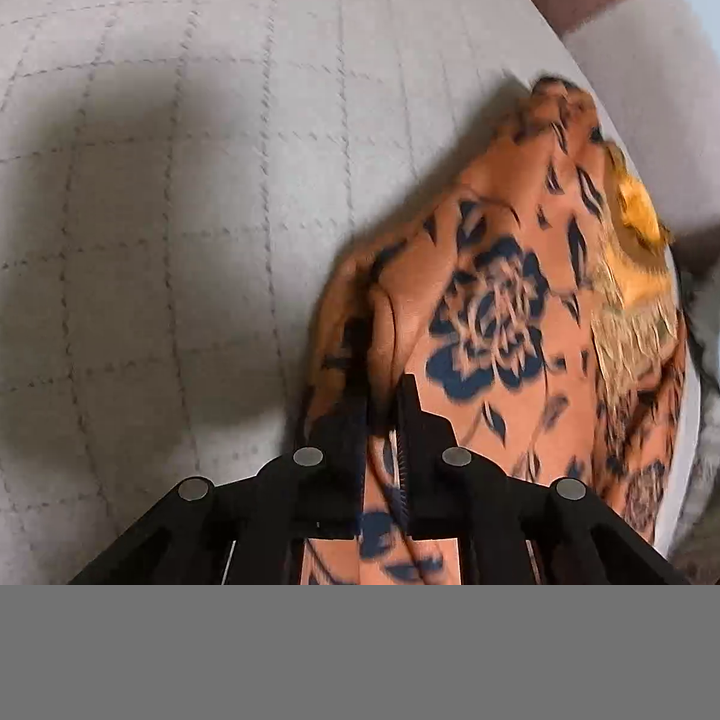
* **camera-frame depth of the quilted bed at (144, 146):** 98 mm.
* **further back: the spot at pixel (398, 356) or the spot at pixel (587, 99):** The spot at pixel (587, 99).
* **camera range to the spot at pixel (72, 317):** 82 mm.
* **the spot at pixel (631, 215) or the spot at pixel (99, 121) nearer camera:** The spot at pixel (99, 121).
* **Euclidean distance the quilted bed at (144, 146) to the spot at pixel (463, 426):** 147 mm.
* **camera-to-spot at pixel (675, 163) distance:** 356 mm.
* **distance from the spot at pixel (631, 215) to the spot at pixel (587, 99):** 159 mm.
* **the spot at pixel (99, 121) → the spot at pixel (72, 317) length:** 63 mm.
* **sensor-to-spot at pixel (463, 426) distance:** 127 mm.
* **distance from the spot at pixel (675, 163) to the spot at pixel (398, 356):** 535 mm.
